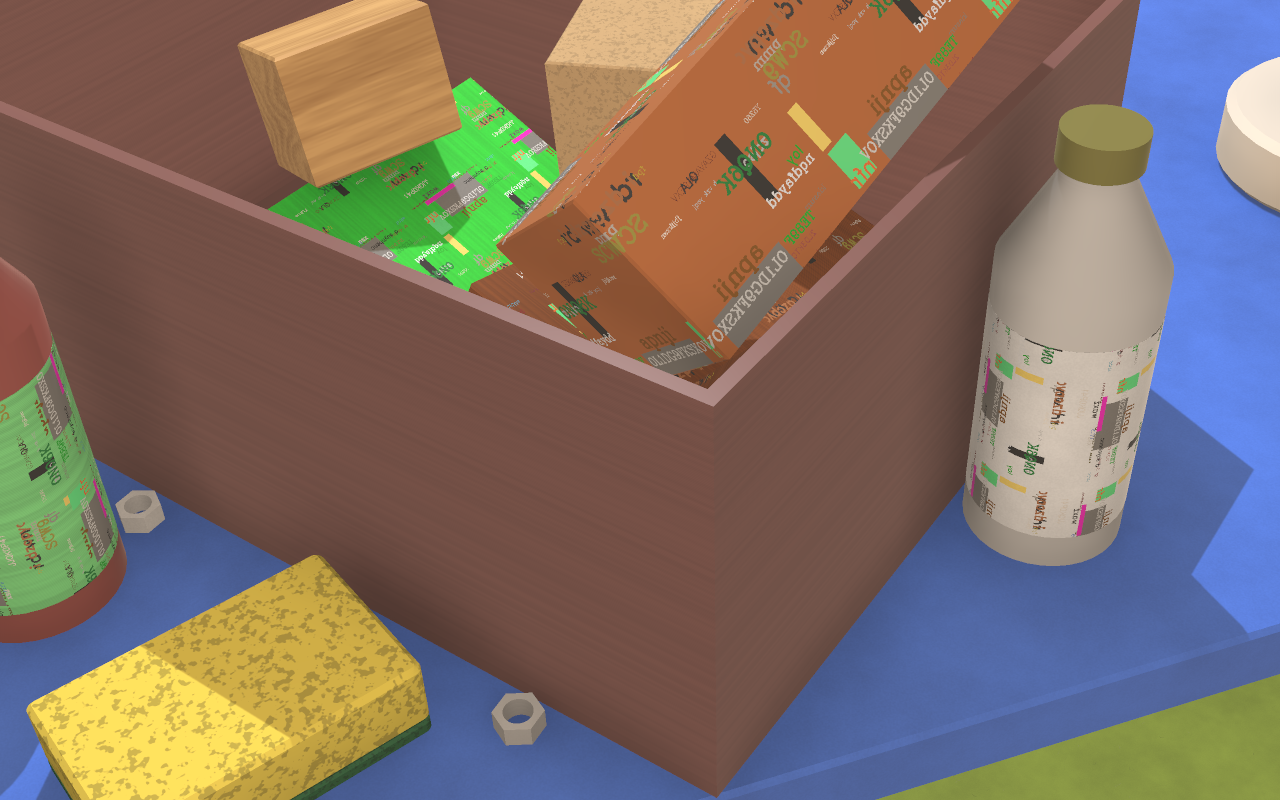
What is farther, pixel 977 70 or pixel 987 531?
pixel 977 70

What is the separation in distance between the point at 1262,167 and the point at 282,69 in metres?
0.466

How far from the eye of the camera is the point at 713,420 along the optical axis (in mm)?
428

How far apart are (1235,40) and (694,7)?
0.432 m

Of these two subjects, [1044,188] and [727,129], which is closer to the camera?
[727,129]

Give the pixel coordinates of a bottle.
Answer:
[1069,348]

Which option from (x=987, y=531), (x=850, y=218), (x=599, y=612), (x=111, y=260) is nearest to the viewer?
(x=599, y=612)

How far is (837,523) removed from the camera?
0.538 m

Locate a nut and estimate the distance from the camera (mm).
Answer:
[142,518], 636 mm

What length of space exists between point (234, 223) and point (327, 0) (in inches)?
13.20

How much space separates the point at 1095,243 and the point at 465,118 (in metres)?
0.336

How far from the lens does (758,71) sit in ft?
1.589

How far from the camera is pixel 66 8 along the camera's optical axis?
68.6 centimetres

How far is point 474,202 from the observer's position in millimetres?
731

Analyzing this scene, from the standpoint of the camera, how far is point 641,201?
1.518 ft

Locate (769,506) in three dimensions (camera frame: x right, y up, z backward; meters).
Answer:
(0.039, -0.032, -0.482)

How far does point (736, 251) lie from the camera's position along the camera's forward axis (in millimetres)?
474

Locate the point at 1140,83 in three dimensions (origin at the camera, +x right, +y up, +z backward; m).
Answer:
(0.278, 0.176, -0.890)

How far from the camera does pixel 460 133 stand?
2.461 ft
